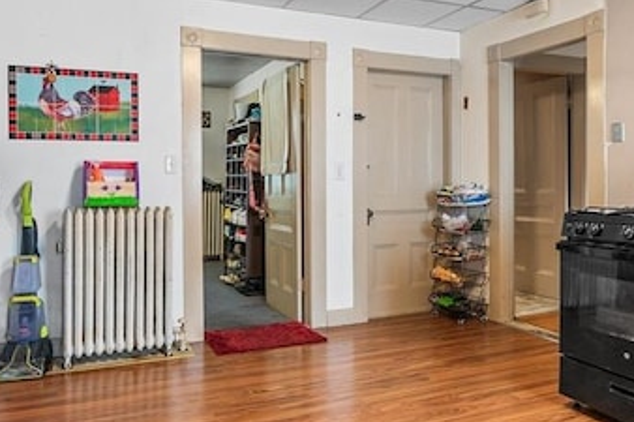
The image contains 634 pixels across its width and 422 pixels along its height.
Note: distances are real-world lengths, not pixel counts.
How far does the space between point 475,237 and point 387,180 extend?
88 cm

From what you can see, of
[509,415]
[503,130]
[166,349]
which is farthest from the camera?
[503,130]

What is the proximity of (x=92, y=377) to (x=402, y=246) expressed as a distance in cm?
268

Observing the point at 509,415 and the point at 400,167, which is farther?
the point at 400,167

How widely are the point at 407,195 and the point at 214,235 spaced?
448 centimetres

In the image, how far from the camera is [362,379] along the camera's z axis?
3.40m

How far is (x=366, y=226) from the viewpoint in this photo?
15.9 ft

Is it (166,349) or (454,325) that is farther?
(454,325)

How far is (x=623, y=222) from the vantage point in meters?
2.59

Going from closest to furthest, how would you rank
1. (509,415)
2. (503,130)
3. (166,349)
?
(509,415)
(166,349)
(503,130)

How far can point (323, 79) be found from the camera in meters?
4.61

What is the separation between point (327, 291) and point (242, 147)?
265 centimetres

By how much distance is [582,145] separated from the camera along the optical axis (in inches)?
214

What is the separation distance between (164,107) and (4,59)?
1.01m

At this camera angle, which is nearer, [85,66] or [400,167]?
[85,66]

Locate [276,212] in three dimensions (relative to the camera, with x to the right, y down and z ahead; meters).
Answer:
(-0.36, 0.01, 5.36)

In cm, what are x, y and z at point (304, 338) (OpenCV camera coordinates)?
(-8, 92, 428)

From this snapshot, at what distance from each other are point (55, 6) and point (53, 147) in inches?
36.2

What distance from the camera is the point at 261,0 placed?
14.0 feet

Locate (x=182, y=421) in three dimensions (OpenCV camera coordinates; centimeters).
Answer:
(-63, 100, 284)

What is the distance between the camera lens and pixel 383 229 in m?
5.00

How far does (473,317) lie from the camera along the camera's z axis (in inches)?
192

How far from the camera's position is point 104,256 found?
12.2 feet
